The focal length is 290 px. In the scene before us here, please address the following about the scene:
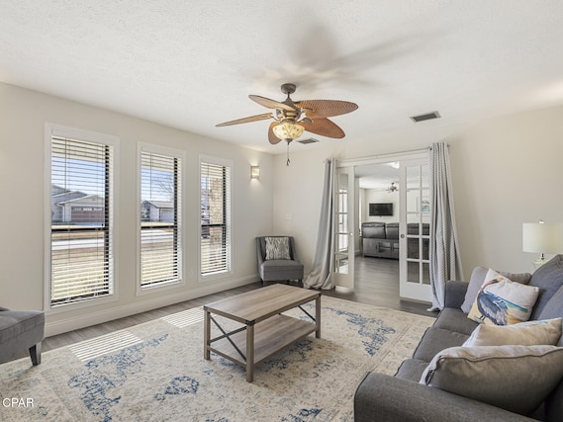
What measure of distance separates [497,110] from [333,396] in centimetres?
378

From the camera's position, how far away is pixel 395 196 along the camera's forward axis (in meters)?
10.9

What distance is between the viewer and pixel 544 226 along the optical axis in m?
2.77

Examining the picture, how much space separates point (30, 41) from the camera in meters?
2.11

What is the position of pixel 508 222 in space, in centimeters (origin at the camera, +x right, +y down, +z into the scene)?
(295, 15, 375)

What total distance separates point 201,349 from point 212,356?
186 mm

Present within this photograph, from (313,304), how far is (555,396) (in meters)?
3.13

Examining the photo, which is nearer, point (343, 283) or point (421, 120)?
point (421, 120)

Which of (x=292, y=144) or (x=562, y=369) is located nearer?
(x=562, y=369)

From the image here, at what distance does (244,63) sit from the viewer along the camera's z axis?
2.44m

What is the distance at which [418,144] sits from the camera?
4.38m

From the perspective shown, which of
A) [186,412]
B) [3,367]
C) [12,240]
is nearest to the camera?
[186,412]

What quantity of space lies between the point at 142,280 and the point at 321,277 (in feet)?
9.47

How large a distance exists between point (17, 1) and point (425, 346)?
130 inches

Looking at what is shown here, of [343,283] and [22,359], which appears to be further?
[343,283]

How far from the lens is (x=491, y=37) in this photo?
6.87ft

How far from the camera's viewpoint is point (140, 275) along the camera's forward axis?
12.6ft

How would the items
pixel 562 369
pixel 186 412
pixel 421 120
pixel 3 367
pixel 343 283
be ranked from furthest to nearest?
pixel 343 283
pixel 421 120
pixel 3 367
pixel 186 412
pixel 562 369

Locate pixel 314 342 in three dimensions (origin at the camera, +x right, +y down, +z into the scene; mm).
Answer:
(330, 1332, 2899)

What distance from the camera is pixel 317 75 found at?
104 inches

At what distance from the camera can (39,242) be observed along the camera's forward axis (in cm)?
300

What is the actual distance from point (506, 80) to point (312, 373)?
324 cm

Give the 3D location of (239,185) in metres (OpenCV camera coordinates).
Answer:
(-0.78, -0.48, 5.33)
